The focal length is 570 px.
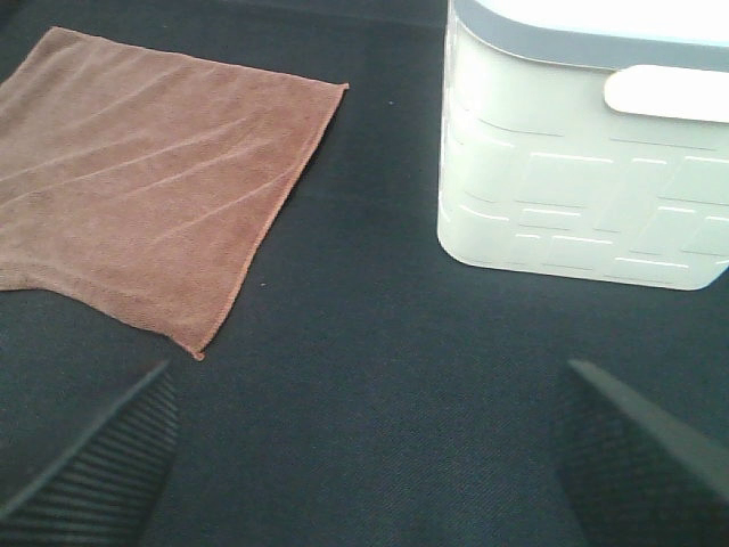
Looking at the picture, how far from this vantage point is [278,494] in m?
0.338

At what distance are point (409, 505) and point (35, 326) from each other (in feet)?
0.928

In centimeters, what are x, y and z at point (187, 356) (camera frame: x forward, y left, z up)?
(39.3, 12.2, -7.0)

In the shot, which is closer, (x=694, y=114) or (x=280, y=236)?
(x=694, y=114)

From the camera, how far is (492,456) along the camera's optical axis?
35.5 cm

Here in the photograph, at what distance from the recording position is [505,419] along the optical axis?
37.0 cm

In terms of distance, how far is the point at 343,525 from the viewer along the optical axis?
0.328m

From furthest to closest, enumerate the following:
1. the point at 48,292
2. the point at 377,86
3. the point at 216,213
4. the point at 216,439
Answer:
the point at 377,86
the point at 216,213
the point at 48,292
the point at 216,439

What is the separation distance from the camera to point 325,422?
36.6cm

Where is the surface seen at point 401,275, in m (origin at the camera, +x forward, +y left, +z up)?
(0.441, -0.028, -0.017)

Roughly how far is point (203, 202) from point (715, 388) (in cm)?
40.7

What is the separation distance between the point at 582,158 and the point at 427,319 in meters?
0.155

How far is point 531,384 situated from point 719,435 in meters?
0.119

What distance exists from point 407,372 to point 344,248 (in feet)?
0.382

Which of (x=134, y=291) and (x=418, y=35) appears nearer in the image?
(x=134, y=291)

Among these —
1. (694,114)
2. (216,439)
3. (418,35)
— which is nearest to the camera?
(694,114)

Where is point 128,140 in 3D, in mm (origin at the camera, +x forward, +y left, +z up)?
(527, 217, 104)

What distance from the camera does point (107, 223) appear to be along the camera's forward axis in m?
0.463

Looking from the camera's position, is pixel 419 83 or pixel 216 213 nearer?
pixel 216 213

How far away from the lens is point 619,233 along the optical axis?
0.383 meters

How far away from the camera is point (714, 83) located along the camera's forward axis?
0.276m

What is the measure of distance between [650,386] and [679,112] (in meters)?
0.192

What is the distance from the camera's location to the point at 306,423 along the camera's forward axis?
1.198 feet
